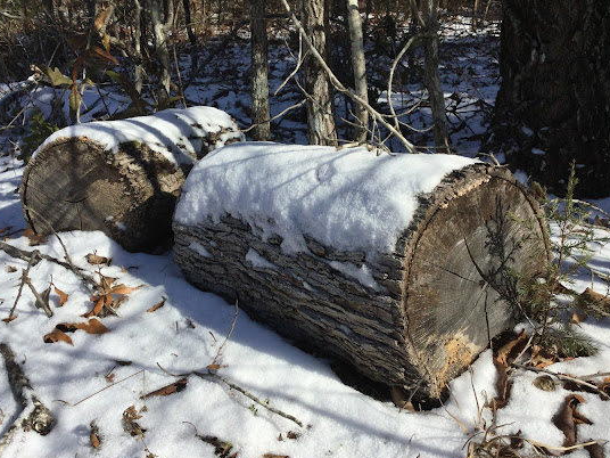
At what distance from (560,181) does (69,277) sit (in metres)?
3.45

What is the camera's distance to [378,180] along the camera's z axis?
1.87 m

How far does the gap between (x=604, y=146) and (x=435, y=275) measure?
242cm

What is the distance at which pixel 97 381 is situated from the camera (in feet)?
7.14

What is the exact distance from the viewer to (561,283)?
251 centimetres

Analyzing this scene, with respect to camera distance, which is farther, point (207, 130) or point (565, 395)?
point (207, 130)

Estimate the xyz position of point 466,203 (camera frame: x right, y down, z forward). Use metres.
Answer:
(0.62, -0.10, 1.83)

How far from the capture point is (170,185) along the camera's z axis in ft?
10.6

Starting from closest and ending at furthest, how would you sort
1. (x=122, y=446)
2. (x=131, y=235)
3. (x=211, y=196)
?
(x=122, y=446) → (x=211, y=196) → (x=131, y=235)

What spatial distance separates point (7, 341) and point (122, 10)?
6605 mm

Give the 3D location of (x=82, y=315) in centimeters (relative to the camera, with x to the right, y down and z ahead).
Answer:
(-119, 46, 262)

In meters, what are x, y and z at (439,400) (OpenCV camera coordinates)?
(0.53, 0.67, 1.91)

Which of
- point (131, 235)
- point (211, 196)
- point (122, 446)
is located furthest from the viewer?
point (131, 235)

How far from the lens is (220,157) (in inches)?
101

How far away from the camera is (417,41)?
189 inches

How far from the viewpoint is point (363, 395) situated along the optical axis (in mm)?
2017

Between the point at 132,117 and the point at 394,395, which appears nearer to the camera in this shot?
the point at 394,395

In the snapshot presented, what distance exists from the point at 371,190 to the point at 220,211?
91cm

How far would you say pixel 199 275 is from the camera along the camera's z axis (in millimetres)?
2737

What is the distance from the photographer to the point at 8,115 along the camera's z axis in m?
6.70

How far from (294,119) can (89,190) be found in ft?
11.0

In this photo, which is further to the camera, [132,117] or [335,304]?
[132,117]

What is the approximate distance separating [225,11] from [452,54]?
528 cm
